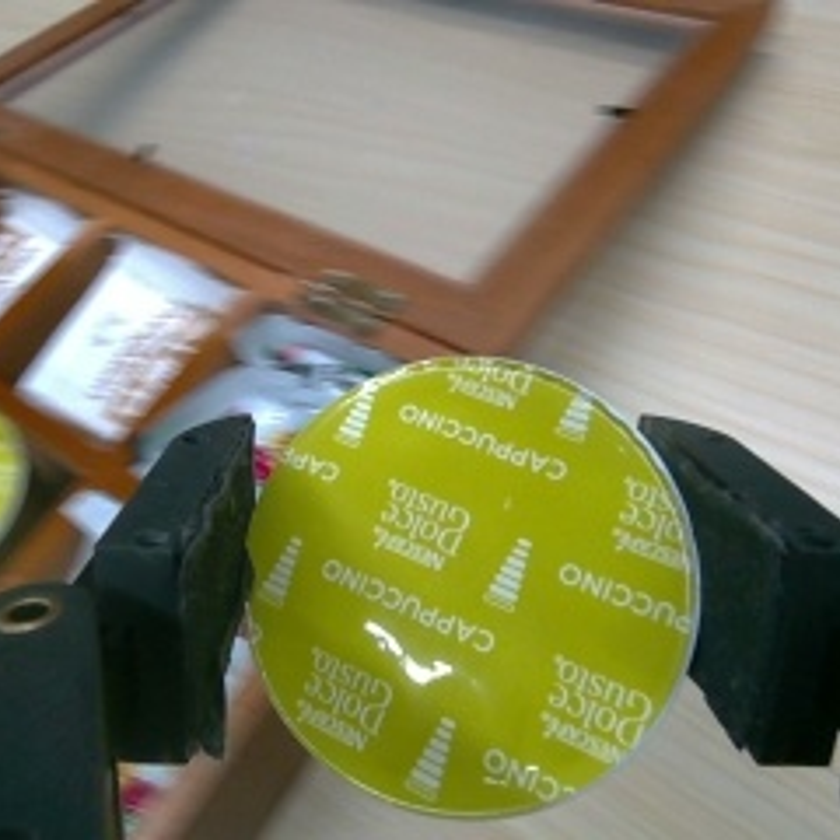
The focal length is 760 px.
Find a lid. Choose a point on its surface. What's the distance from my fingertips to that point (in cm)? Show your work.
Where the fingertips would meet: pixel (436, 463), depth ≈ 11.2 cm
Lid: pixel (474, 603), depth ≈ 8.1 cm
Forward = object depth − fingertip depth = 8.1 − 11.2 = -3.1 cm
Right of the fingertips ≈ 0.2 cm
Down from the fingertips ≈ 1.3 cm
Distance = √(forward² + right² + down²) = √((-3.1)² + 0.2² + 1.3²) = 3.4 cm
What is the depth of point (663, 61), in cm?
28.0
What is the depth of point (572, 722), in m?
0.078
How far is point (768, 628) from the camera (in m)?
0.070
